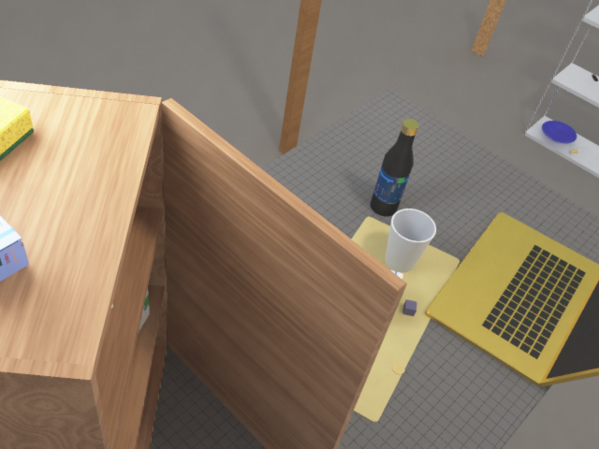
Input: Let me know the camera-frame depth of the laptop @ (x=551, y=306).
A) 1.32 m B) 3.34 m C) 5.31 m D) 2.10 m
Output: A
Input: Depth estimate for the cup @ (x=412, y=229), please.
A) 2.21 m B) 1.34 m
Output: B
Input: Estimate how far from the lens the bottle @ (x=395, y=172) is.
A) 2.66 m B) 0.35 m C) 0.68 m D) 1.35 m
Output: D
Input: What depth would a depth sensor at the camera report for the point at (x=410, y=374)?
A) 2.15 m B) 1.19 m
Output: B
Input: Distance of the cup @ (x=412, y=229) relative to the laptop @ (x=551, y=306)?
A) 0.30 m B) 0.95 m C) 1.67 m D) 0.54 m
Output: A
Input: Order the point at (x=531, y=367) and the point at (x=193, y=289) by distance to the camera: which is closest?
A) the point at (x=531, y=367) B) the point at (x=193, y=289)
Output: B
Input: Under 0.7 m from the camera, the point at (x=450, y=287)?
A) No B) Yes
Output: A
